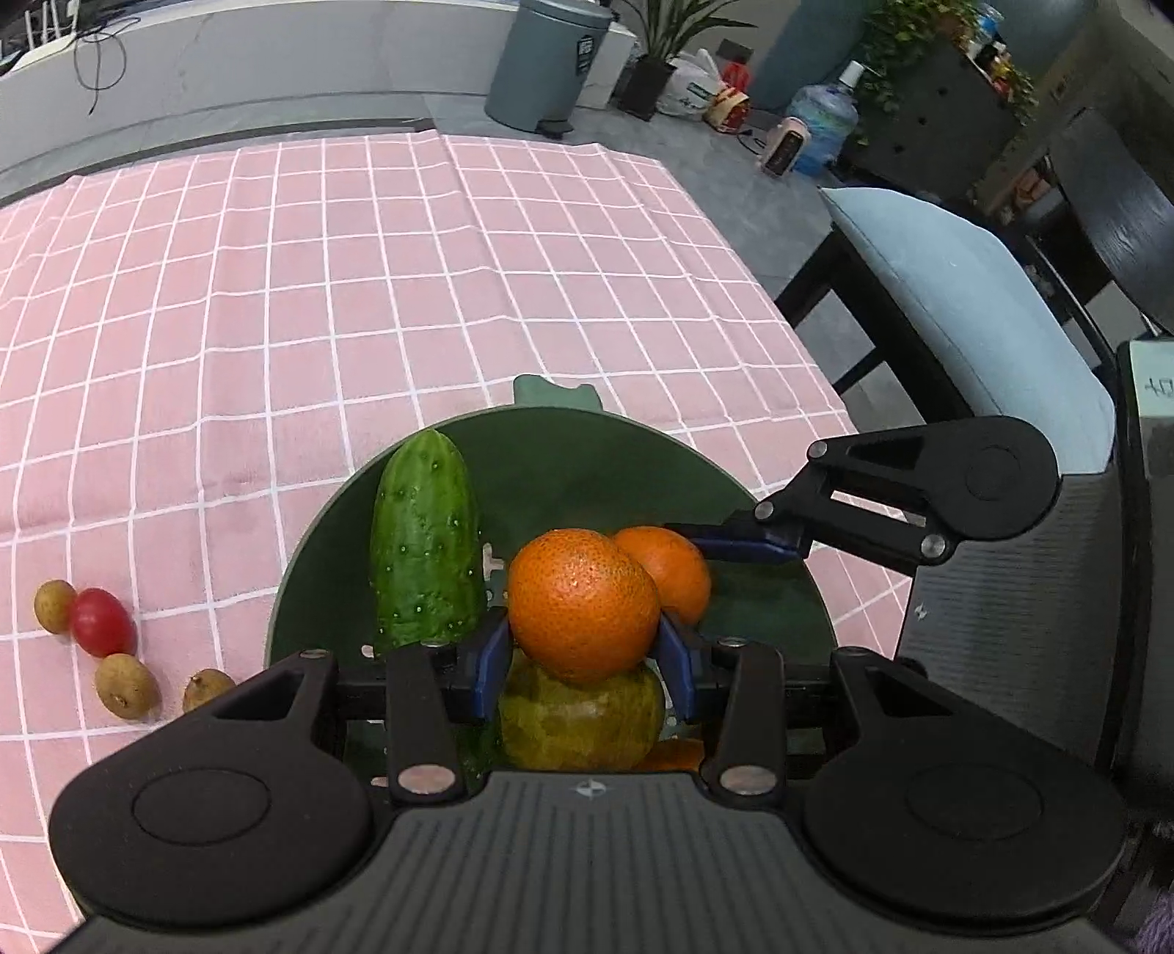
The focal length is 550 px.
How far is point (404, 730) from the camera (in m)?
0.072
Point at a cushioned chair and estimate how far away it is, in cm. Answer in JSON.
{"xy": [962, 293], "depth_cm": 42.9}
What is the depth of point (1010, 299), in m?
0.473
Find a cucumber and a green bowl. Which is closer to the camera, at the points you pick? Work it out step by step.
Cucumber: at (428, 543), depth ≈ 14.6 cm
Green bowl: at (543, 456), depth ≈ 20.6 cm
Compare the depths: 14.6 < 20.6
Closer to the camera: cucumber
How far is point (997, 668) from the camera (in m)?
0.095
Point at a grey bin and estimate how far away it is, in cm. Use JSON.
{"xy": [547, 62], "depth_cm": 105.8}
